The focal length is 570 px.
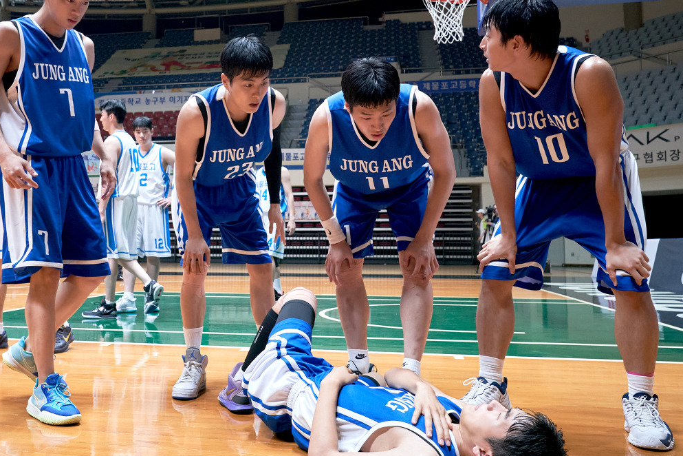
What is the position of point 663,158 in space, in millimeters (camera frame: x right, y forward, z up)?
(7895, 14343, 1707)

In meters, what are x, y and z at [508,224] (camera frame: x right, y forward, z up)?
(0.70, 2.41, 0.01)

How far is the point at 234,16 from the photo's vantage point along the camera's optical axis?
2397cm

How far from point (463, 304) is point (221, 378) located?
4391 millimetres

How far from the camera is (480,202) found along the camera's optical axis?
16.4 meters

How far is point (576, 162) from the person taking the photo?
2.35m

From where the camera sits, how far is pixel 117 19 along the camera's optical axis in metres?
24.5

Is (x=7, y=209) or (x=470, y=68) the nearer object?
(x=7, y=209)

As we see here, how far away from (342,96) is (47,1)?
1.38 meters

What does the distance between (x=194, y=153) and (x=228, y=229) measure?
495mm

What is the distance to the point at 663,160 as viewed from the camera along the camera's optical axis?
14352 millimetres

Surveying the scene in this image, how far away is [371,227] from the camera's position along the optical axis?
288 cm

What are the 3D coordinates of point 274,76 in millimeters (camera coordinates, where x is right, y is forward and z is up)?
(-2414, 19946, 5387)

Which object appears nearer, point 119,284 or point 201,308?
point 201,308

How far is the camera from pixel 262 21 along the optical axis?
2386 centimetres

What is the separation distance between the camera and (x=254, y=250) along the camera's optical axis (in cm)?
306

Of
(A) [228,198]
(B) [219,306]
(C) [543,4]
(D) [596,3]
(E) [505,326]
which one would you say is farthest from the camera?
(B) [219,306]

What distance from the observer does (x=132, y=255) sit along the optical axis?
5717 millimetres

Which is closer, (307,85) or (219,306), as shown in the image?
(219,306)

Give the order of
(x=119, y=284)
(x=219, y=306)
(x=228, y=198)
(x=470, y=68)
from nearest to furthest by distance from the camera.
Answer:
(x=228, y=198) < (x=219, y=306) < (x=119, y=284) < (x=470, y=68)

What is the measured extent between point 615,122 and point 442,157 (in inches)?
28.6

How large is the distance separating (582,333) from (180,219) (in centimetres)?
338

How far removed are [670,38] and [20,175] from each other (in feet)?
62.1
